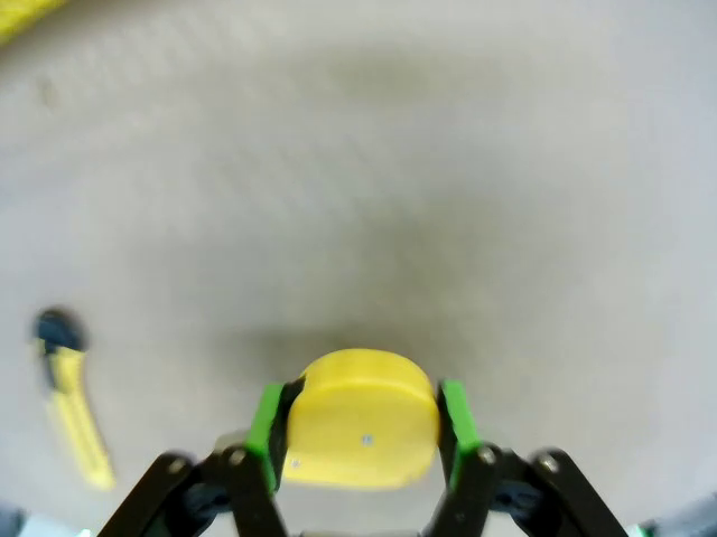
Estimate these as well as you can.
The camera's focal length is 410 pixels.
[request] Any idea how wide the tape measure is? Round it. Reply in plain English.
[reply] The tape measure has a width of 0.05 m.
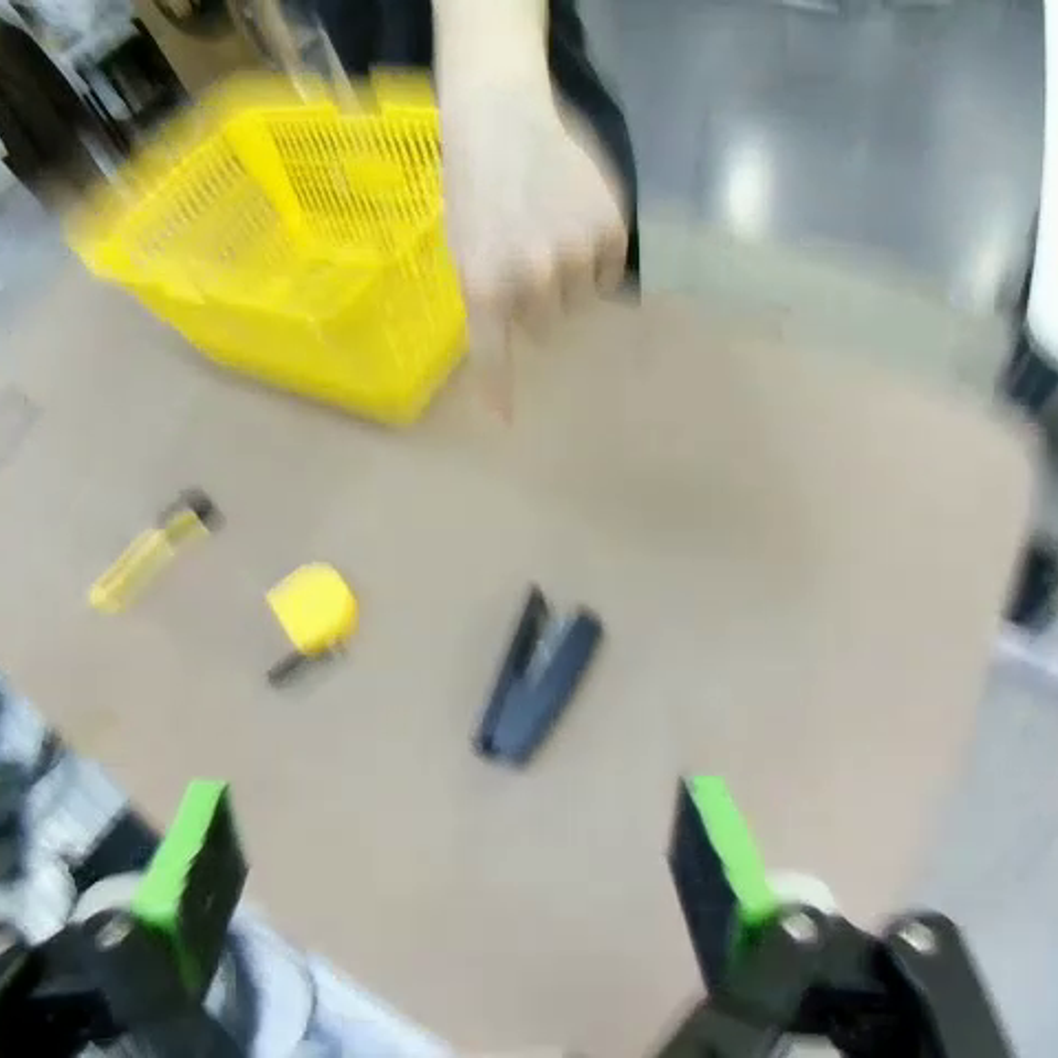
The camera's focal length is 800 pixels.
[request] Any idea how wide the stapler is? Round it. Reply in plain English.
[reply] The stapler has a width of 0.05 m.
